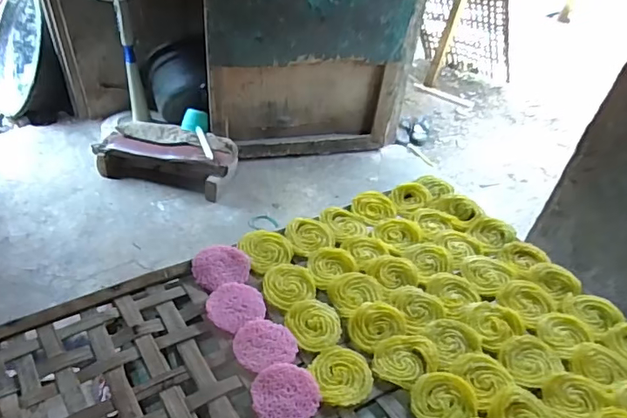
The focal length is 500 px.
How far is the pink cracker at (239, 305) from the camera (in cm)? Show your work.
Edges: (205, 308), (266, 308)
Real size: about 8.2 cm
Apparent size = 266 - 205 = 61 px
Distance from the camera = focal length * real size / apparent size = 500 * 8.2 / 61 = 67.2 cm
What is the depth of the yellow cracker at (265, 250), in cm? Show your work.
Edges: (248, 257), (288, 239)
Real size: about 6.5 cm
Apparent size = sqrt((288 - 248)^2 + (257 - 239)^2) = 44 px
Distance from the camera = focal length * real size / apparent size = 500 * 6.5 / 44 = 73.9 cm
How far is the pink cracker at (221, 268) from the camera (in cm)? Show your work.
Edges: (191, 267), (251, 267)
Real size: about 8.5 cm
Apparent size = 251 - 191 = 60 px
Distance from the camera = focal length * real size / apparent size = 500 * 8.5 / 60 = 70.8 cm
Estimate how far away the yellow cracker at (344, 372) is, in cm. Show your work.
Edges: (330, 348), (356, 405)
Real size: about 7.6 cm
Apparent size = sqrt((356 - 330)^2 + (405 - 348)^2) = 63 px
Distance from the camera = focal length * real size / apparent size = 500 * 7.6 / 63 = 60.3 cm
